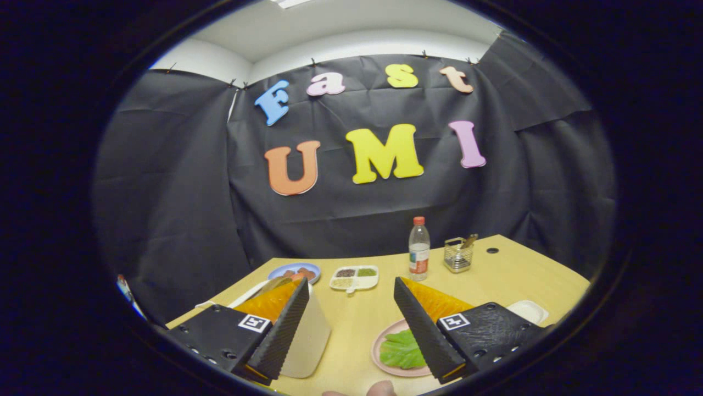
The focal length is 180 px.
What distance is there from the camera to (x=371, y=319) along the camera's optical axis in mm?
341

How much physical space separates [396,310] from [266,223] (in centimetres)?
81.2

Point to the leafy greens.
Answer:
(403, 350)

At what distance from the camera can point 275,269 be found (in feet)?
2.068

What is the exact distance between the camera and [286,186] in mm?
898

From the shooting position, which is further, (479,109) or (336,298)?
(479,109)

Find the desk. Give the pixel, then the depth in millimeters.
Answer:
[357,318], 351 millimeters

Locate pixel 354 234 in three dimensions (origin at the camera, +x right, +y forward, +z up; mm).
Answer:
(-12, 894, -197)

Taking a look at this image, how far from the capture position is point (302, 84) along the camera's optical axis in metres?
0.865

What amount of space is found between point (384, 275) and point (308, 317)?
38.3cm

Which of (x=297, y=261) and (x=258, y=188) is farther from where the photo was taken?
(x=258, y=188)

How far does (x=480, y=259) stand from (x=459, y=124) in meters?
0.835

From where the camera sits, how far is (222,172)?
2.640ft

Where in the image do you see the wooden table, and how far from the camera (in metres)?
(494, 275), 0.379 metres

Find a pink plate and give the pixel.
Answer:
[376, 351]

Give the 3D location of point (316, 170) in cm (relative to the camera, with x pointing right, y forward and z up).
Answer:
(-21.4, 90.0, 18.4)

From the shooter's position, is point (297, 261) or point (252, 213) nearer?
point (297, 261)

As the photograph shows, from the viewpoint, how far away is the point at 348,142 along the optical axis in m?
0.889

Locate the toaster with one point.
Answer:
(307,341)

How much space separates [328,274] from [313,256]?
30.9 cm

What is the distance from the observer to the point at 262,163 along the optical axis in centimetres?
90.3

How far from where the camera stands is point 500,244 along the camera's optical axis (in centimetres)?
55.3
